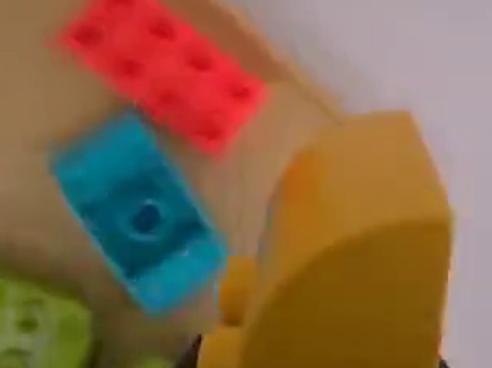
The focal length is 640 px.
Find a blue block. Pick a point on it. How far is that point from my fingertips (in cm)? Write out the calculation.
Where the fingertips would meet: pixel (309, 362), depth ≈ 9.5 cm
Blue block: pixel (156, 235), depth ≈ 20.1 cm
Forward = object depth - fingertip depth = 20.1 - 9.5 = 10.6 cm
Right of the fingertips ≈ -4.8 cm
Down from the fingertips ≈ -0.2 cm
Total distance = sqrt(forward^2 + right^2 + down^2) = sqrt(10.6^2 + (-4.8)^2 + (-0.2)^2) = 11.6 cm
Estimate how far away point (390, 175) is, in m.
0.07
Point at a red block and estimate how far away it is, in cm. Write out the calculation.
Position in the image: (127, 38)
Edge pixels: (89, 5), (239, 127)
Apparent size = sqrt((239 - 89)^2 + (127 - 5)^2) = 193 px
Physical size ≈ 6.3 cm
Distance from the camera = focal length * physical size / apparent size = 640 * 6.3 / 193 = 20.9 cm
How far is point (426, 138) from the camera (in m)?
0.25
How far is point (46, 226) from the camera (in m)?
0.21
